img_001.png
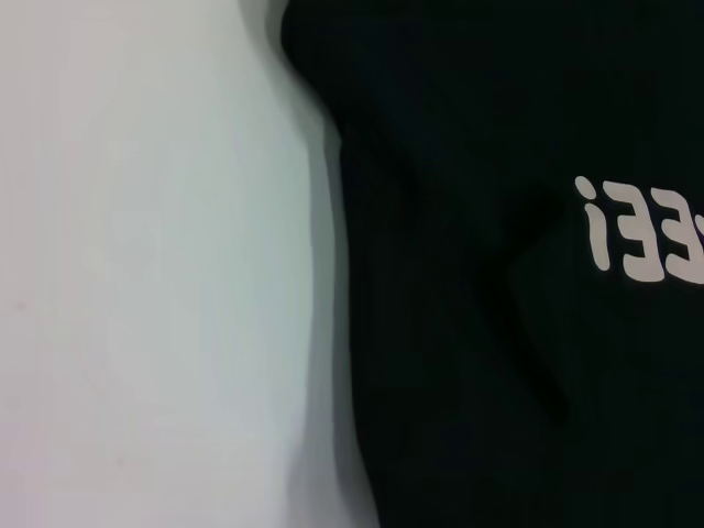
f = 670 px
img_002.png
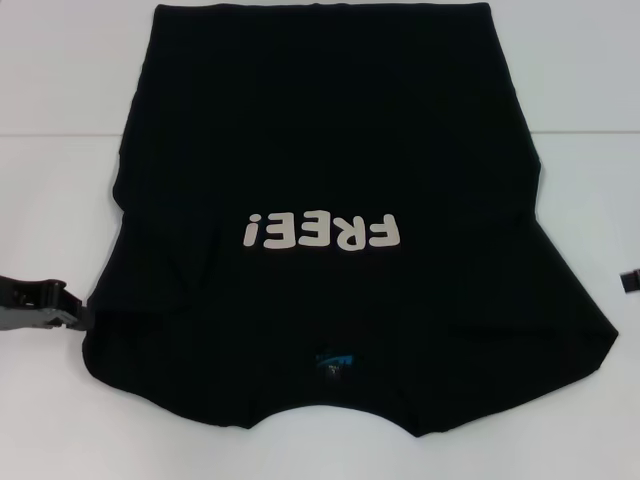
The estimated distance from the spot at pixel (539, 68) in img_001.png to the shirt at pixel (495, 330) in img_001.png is 0.158 m.
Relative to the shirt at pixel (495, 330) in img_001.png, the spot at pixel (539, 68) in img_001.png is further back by 0.088 m.
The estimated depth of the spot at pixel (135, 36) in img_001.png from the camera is 0.220 m.
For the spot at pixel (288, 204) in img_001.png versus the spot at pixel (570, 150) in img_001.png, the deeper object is the spot at pixel (570, 150) in img_001.png.
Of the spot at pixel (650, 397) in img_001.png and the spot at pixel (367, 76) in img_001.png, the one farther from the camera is the spot at pixel (650, 397) in img_001.png.
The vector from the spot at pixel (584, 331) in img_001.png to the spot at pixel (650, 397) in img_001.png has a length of 0.046 m.
